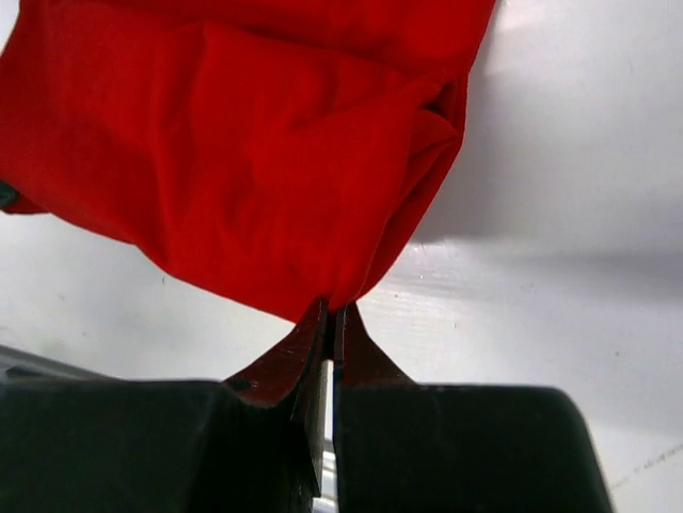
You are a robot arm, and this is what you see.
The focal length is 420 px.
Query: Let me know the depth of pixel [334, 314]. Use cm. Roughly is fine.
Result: 13
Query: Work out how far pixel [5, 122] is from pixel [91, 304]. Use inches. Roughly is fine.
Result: 7
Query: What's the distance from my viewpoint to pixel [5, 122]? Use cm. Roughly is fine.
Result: 21
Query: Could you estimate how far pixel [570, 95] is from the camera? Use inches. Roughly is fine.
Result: 5
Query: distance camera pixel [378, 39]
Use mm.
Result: 151
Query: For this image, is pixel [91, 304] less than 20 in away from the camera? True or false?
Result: True.
